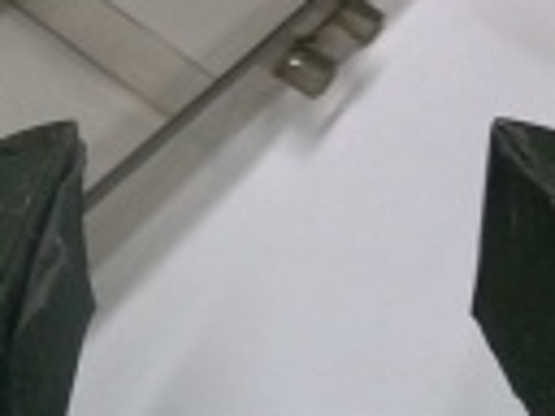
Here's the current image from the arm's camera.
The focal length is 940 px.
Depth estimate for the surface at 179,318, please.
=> 17.5 cm
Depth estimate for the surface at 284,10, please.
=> 24.4 cm
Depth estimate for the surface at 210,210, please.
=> 19.4 cm
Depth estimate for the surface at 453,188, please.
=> 22.3 cm
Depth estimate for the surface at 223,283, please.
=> 18.3 cm
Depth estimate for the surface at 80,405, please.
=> 15.8 cm
